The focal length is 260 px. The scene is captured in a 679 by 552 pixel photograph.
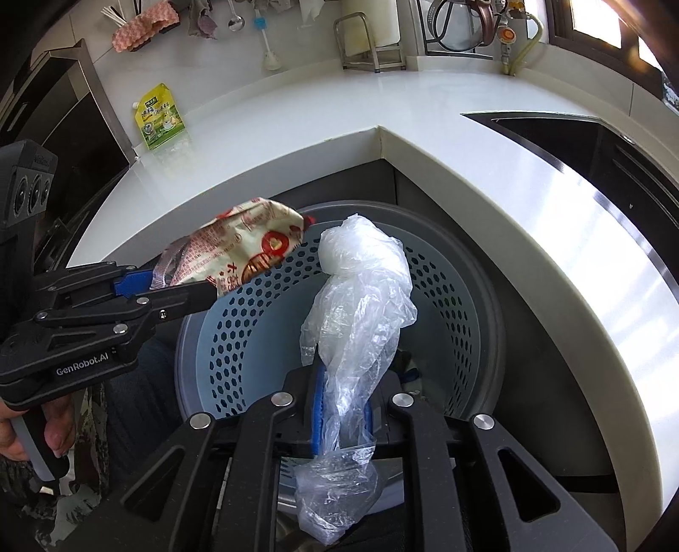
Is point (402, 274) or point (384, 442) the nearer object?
point (384, 442)

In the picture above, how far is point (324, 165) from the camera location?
0.225 m

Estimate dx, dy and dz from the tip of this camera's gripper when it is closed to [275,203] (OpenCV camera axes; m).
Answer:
(-0.037, -0.084, 0.006)

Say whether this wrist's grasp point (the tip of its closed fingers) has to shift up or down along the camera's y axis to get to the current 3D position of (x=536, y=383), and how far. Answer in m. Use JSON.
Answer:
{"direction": "down", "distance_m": 0.027}

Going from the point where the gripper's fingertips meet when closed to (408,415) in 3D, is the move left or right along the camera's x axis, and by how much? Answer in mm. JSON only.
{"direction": "right", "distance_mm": 19}

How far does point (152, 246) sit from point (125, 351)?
18.0cm

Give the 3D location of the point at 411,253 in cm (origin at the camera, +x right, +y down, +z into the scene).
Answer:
(6.8, -3.5, 24.5)

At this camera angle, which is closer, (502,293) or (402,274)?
(402,274)

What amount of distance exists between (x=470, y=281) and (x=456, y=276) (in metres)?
0.021

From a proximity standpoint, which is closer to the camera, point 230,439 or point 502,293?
point 230,439

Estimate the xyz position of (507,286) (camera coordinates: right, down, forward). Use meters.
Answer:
(0.113, -0.002, 0.151)

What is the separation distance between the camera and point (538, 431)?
132 millimetres

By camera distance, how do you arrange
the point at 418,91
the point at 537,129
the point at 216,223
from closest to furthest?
the point at 216,223
the point at 537,129
the point at 418,91

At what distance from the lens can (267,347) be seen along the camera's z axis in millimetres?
321

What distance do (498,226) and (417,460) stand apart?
0.409ft

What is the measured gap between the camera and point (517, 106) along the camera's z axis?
0.224 m

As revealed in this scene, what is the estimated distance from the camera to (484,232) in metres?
0.138

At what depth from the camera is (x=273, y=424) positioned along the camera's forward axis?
0.221 ft

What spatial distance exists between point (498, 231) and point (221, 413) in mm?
253

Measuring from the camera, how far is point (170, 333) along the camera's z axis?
0.310 meters

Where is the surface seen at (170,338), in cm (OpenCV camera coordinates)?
(-24.5, 7.0, 31.5)

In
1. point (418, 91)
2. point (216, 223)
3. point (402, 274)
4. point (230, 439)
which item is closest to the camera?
point (230, 439)

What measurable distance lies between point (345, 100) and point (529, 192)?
28.2 centimetres

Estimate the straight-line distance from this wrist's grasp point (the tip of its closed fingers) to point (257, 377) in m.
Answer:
0.206

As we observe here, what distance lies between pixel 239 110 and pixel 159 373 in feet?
1.722

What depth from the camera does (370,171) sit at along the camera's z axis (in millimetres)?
246

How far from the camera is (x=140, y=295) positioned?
0.107 m
